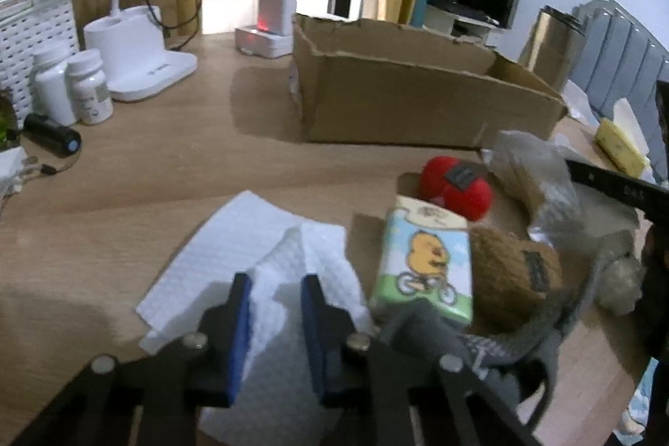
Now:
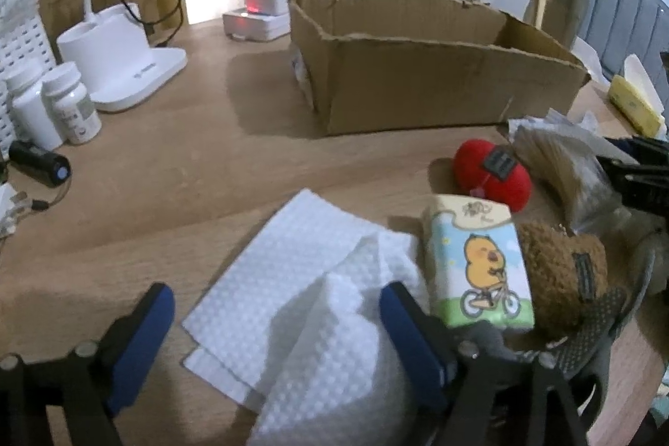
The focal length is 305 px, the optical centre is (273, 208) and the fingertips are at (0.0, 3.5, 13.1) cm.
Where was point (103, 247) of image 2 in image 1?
[103, 211]
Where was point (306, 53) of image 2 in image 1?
[301, 69]
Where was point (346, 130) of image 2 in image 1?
[330, 138]
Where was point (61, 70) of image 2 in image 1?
[85, 55]
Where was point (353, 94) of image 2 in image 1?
[336, 106]
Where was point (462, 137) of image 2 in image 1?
[435, 154]
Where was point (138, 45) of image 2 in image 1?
[155, 46]
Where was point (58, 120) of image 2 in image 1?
[75, 99]
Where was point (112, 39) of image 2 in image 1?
[133, 36]
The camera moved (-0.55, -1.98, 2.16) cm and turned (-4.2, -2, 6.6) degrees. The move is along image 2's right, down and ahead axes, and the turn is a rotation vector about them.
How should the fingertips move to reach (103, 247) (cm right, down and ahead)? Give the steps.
Match in image 1: (103, 211)
Lens distortion: noticeable, but triangulation still works here
With the camera's turn undone = (103, 211) rotated by (4.2, 2, -6.6) degrees = (117, 207)
Parallax in y = 207 - 247 = -40 px
Pixels from centre = 207 - 208 = -1 px
Depth = (focal length * move down - pixels from centre * move ahead) / parallax = (305 * (-1.98) - (-1) * 2.16) / (-40) = (-603.9 - (-2.16)) / (-40) = -601.74 / (-40) = 15.0 cm
Right of the camera ~ -9.5 cm
Down from the camera ~ 2.1 cm
Offset = (right, down, depth) - fingertips = (-9.5, 2.1, 15.0) - (0.0, 3.5, 13.1) = (-9.5, -1.4, 1.9) cm
Between the fingers? no
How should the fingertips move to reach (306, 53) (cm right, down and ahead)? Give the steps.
Match in image 1: (301, 69)
Lens distortion: too large to triangulate
Depth ~ 17.8 cm
Right of the camera ~ 2.1 cm
Down from the camera ~ -10.0 cm
Offset = (right, down, depth) - fingertips = (2.1, -10.0, 17.8) - (0.0, 3.5, 13.1) = (2.1, -13.5, 4.7) cm
Between the fingers? no
